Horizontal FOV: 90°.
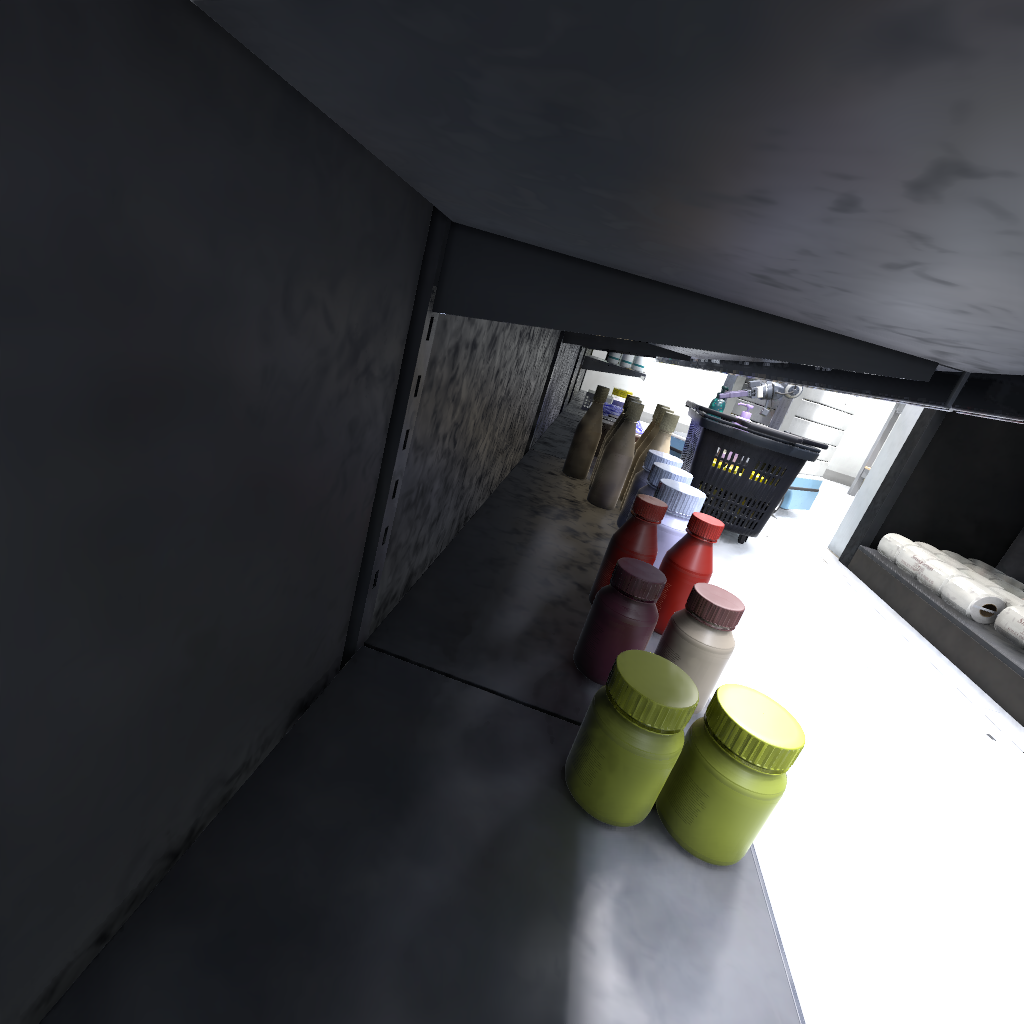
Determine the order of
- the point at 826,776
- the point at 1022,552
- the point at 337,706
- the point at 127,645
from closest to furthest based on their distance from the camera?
1. the point at 127,645
2. the point at 337,706
3. the point at 826,776
4. the point at 1022,552

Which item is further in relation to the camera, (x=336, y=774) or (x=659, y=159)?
(x=336, y=774)

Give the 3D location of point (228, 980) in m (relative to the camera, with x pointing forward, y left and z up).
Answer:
(0.267, 0.149, -0.247)

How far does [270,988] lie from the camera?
0.881 ft

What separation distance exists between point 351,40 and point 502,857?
17.68 inches

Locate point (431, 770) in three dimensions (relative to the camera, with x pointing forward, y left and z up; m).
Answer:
(0.421, 0.067, -0.215)

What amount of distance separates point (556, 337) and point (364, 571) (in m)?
1.164

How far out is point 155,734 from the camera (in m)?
0.271

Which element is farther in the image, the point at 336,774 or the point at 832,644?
the point at 832,644

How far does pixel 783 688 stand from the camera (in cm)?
96.4

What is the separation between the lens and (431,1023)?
0.274 metres

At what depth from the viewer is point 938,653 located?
136.3 centimetres

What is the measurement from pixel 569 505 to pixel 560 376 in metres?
1.017

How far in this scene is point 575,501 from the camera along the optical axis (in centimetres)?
125.5

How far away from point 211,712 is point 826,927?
64.5 centimetres

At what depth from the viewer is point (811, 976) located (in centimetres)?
48.4

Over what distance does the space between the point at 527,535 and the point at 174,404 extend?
0.773 meters

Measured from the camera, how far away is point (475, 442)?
2.757 ft

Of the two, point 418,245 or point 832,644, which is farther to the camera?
point 832,644

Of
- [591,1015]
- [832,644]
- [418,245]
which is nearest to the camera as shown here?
[591,1015]

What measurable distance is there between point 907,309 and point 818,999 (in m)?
0.597

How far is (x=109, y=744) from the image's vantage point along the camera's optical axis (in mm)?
240

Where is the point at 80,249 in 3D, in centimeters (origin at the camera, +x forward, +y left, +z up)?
(15.7, 13.3, 8.1)
